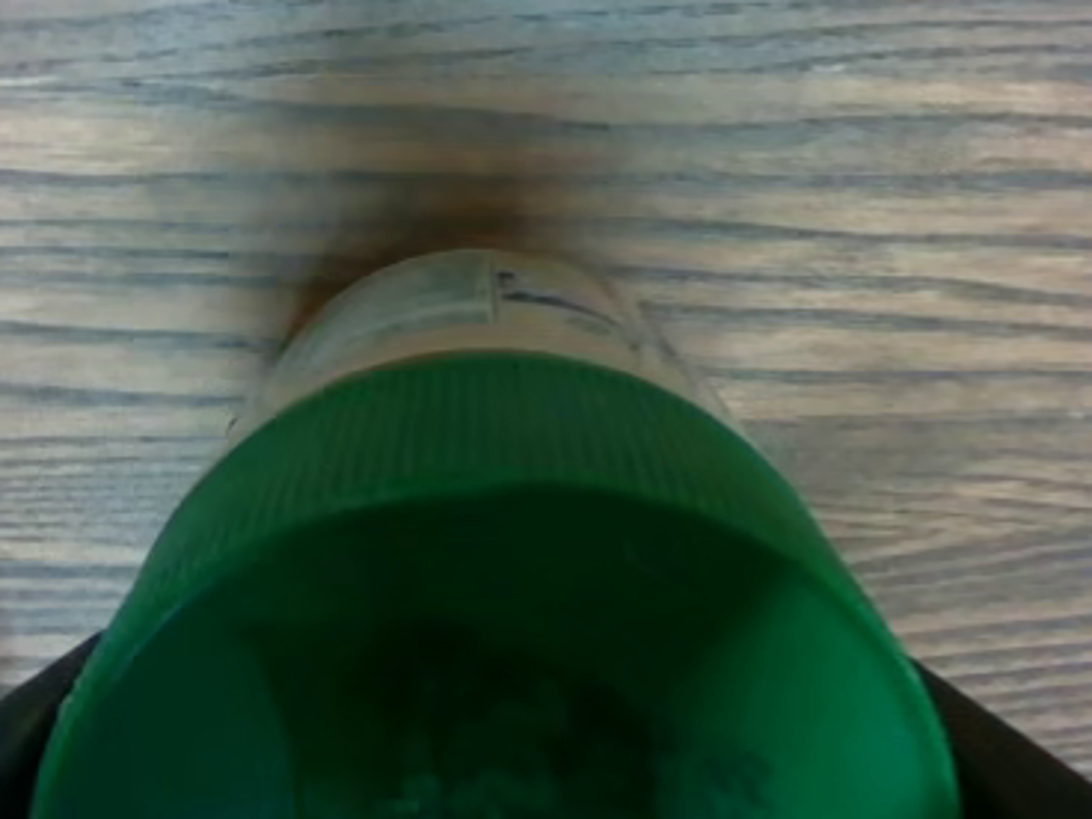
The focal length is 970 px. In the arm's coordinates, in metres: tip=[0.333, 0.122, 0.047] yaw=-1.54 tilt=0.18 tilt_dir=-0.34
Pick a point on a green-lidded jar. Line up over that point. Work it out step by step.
Green-lidded jar: pixel (497, 645)
Going straight down, the gripper lands at: (481, 467)
Gap right in the picture ≈ -0.002 m
Gap up in the picture ≈ 0.022 m (as if seen from straight overhead; perspective puts the point's pixel below the landing spot)
Picture right, in the arm's axes = (cos(yaw), sin(yaw)) = (cos(-1.54), sin(-1.54)) = (0.031, -1.000)
Picture up, in the arm's axes = (-sin(yaw), cos(yaw)) = (1.000, 0.031)
Move = gap right × picture right + gap up × picture up = -0.002 × (0.031, -1.000) + 0.022 × (1.000, 0.031) = (0.022, 0.003) m
Target = tip + move = (0.333, 0.122) + (0.022, 0.003) = (0.355, 0.125) m
Distance to move = √(0.022² + 0.003²) = 0.022 m
Lined up to begin with (within 0.02 m)? 0.022 ≥ 0.02, so no
